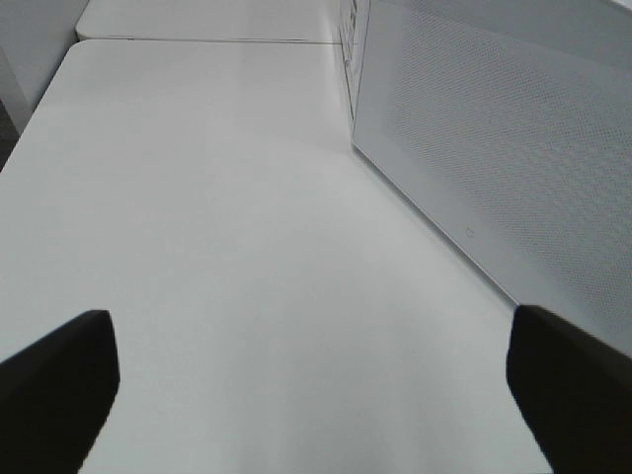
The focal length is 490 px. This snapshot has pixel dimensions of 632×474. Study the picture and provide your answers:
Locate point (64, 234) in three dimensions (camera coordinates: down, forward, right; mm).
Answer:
(17, 438, -222)

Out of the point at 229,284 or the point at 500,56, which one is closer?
the point at 500,56

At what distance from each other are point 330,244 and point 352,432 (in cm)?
16.5

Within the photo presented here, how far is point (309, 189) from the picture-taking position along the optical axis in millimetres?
491

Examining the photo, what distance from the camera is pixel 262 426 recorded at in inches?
12.91

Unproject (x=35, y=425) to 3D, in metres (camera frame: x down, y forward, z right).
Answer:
(0.037, 0.087, -0.050)

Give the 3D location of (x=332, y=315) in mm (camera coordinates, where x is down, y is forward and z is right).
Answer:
(80, 391, 15)

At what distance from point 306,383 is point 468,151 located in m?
0.216

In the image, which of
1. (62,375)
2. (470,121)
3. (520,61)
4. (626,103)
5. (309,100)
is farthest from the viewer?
(309,100)

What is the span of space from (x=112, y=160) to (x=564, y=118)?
417mm

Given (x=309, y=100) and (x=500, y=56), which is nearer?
(x=500, y=56)

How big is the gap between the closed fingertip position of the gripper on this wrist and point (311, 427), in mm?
236

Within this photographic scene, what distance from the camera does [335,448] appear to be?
320mm

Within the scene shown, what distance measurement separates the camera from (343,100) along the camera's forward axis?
0.594 meters

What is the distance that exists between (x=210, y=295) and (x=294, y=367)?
0.093 meters

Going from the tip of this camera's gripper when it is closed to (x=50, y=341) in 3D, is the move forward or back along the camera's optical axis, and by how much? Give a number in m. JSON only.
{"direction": "back", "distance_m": 0.022}

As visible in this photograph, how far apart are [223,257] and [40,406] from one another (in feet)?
1.114

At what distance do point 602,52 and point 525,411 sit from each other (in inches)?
9.19

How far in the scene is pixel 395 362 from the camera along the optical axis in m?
0.365

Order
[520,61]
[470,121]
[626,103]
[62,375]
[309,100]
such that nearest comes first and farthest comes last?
[62,375] < [626,103] < [520,61] < [470,121] < [309,100]

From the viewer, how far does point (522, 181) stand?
1.150 ft

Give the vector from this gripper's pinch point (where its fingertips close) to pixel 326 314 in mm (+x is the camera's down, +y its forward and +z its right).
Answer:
(48, 270, 10)

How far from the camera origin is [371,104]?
0.477 metres

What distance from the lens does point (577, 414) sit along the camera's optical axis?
0.095 meters

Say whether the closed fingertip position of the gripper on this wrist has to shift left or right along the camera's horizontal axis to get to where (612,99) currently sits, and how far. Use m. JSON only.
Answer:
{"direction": "right", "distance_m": 0.167}

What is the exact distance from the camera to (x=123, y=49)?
2.146 ft

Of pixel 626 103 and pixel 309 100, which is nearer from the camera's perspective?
pixel 626 103
